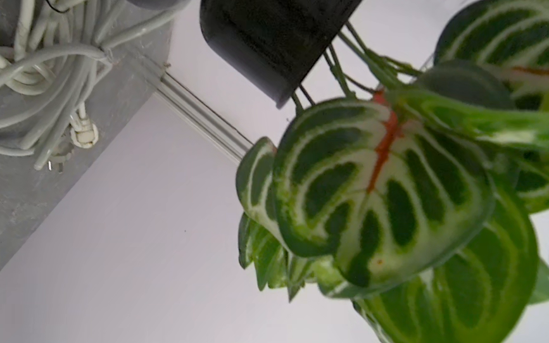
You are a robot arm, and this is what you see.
distance from camera to the surface at x=484, y=31 in meters? Number only.

0.158

distance from camera to the surface at x=437, y=312 in meters? Number only.

0.128

distance from camera to the surface at x=126, y=307 in meters? Number only.

0.679

distance from camera to the surface at x=316, y=197 in meters? Number only.

0.120

